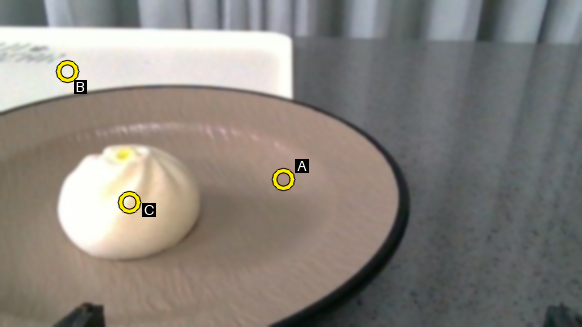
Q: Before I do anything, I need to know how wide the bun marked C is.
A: About 5.9 cm, judging by the image.
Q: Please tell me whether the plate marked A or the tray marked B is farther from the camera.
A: The more distant is the tray.
